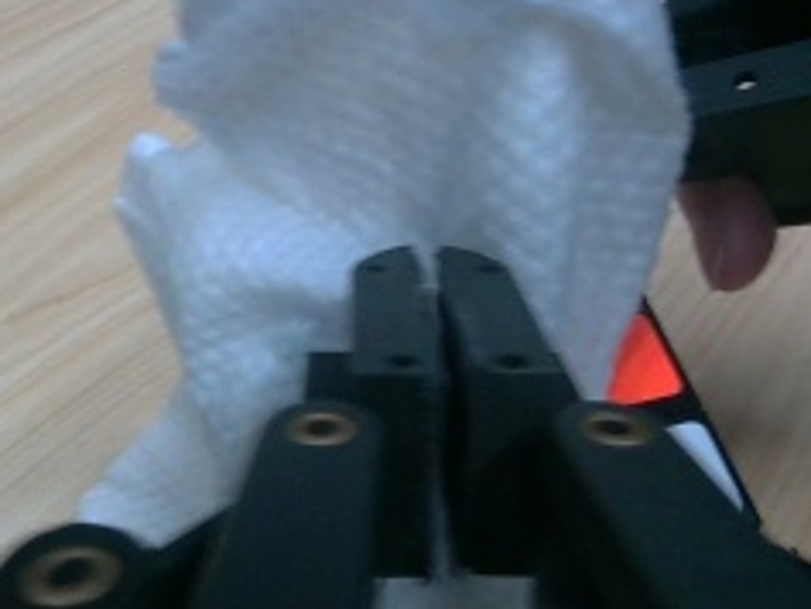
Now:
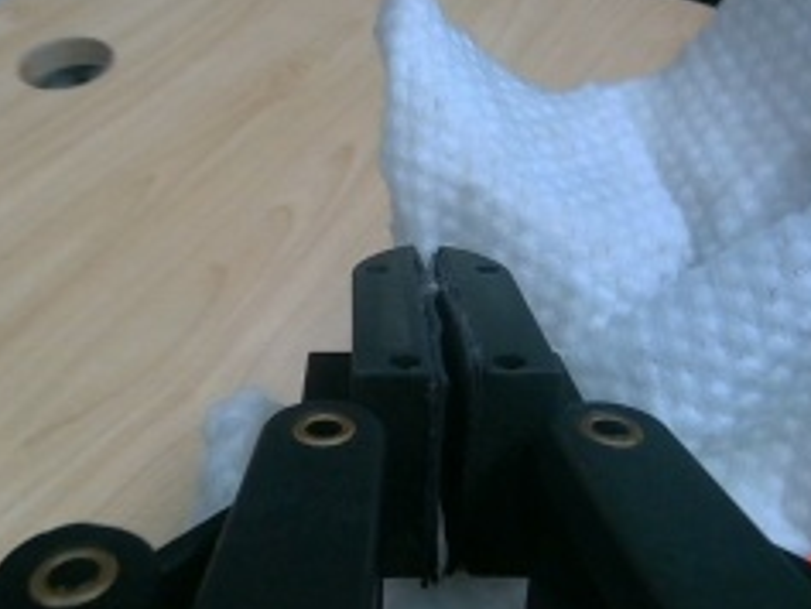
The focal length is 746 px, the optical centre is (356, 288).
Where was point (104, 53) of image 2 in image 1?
out of view
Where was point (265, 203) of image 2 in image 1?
hidden
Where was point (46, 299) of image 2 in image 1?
[48, 173]
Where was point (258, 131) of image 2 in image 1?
hidden
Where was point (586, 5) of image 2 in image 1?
out of view
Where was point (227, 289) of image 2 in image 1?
hidden
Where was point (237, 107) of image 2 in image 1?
out of view
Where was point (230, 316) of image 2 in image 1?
hidden
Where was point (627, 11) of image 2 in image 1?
out of view
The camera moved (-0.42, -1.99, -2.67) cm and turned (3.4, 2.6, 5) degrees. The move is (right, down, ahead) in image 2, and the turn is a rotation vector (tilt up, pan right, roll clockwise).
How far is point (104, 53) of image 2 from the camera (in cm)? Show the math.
In image 1: out of view, so can't triangulate
Depth by eye ≈ 40.3 cm
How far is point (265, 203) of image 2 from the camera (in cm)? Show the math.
In image 1: hidden, so can't triangulate
Depth by eye ≈ 32.5 cm
